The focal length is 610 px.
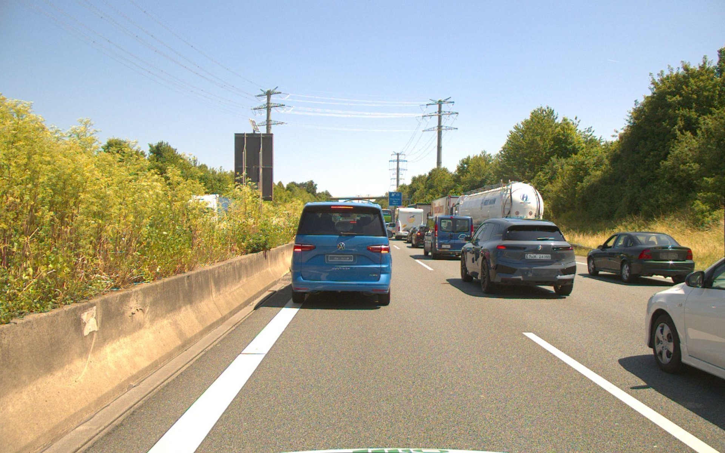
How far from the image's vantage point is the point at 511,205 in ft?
104

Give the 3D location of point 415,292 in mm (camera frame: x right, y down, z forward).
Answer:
(1069, 1504, 13870)

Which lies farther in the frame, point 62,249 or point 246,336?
point 246,336

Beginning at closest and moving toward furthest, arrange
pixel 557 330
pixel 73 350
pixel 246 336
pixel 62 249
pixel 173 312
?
pixel 73 350
pixel 62 249
pixel 173 312
pixel 246 336
pixel 557 330

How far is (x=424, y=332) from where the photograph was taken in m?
8.70

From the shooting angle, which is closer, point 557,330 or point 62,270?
point 62,270

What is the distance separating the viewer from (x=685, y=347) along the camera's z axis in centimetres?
624

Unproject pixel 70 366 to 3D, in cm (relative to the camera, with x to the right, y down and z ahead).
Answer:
(-240, 110, 490)

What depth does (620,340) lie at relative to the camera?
27.5ft

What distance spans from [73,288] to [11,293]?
1.02 meters

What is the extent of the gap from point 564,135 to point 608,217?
2755cm

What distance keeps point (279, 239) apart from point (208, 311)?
8.96 meters

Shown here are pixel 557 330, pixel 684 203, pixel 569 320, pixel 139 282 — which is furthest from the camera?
pixel 684 203

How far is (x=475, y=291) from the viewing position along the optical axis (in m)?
14.2

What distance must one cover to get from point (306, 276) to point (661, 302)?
6.05 metres

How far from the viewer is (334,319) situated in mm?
9766

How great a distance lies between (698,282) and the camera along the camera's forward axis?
577 centimetres

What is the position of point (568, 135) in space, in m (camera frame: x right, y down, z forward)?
(23.89, -9.92, 72.62)

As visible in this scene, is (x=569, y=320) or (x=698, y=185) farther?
(x=698, y=185)

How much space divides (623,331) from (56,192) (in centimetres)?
773

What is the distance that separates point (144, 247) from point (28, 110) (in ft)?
7.52

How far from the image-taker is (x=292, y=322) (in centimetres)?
944

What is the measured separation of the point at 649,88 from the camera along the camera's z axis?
144 feet
